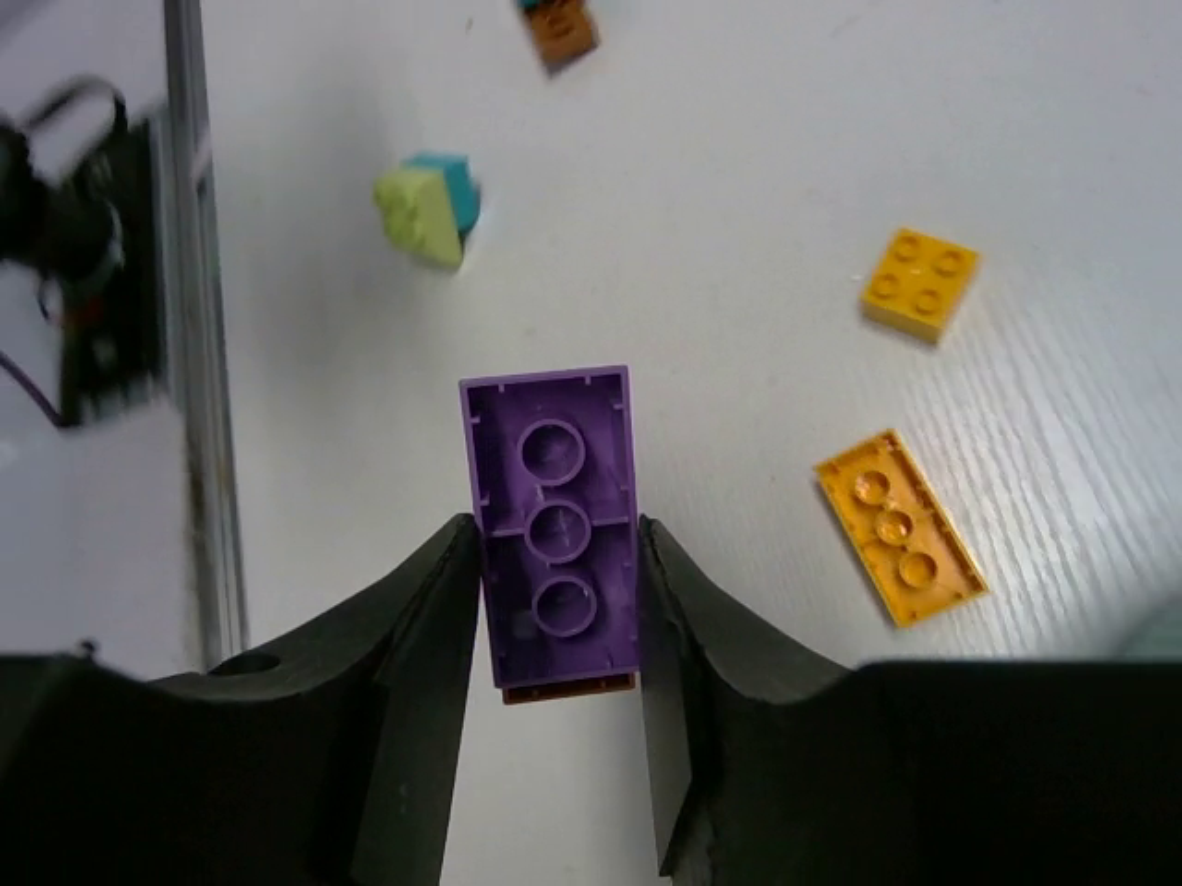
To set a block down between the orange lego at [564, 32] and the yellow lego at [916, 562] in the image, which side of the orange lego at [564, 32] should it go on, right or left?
Right.

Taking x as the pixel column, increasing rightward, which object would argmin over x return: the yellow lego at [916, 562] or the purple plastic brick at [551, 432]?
The purple plastic brick.

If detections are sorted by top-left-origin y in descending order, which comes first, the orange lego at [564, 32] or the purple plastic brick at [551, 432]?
The purple plastic brick.

